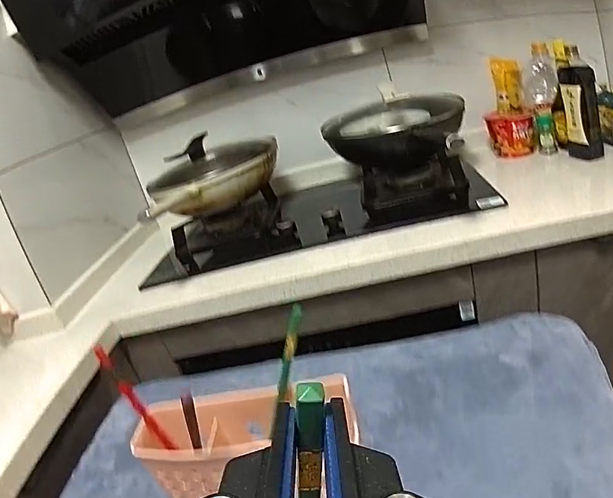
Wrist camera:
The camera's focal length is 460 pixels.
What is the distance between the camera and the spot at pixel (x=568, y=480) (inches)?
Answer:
Approx. 13.3 inches.
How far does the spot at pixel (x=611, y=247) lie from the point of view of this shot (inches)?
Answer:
Approx. 27.8 inches.
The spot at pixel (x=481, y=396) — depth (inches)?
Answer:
Approx. 18.8 inches.
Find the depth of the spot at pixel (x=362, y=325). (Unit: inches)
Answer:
Approx. 32.1 inches.
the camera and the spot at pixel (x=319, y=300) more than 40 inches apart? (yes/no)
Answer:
No.
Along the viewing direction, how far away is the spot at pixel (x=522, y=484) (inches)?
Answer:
Approx. 14.0 inches.
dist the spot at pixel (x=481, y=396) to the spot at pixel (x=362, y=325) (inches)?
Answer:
Approx. 13.9 inches.
